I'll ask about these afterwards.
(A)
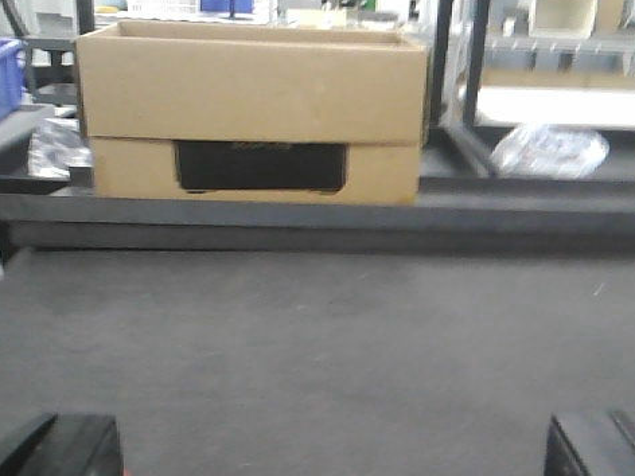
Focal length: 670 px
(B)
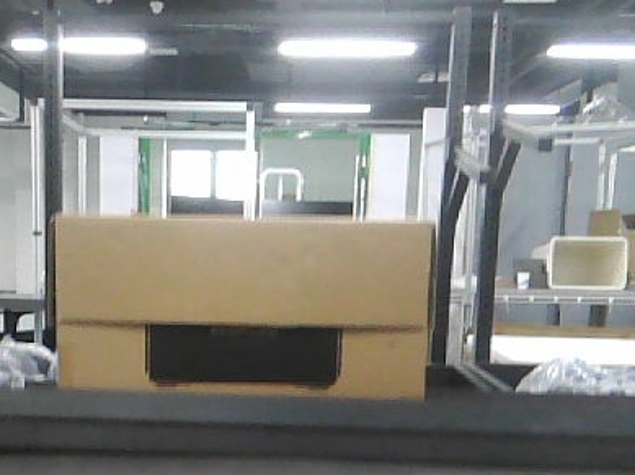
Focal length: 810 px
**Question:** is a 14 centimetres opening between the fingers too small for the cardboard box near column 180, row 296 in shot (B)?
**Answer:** yes

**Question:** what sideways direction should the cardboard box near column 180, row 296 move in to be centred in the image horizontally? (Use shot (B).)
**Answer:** right

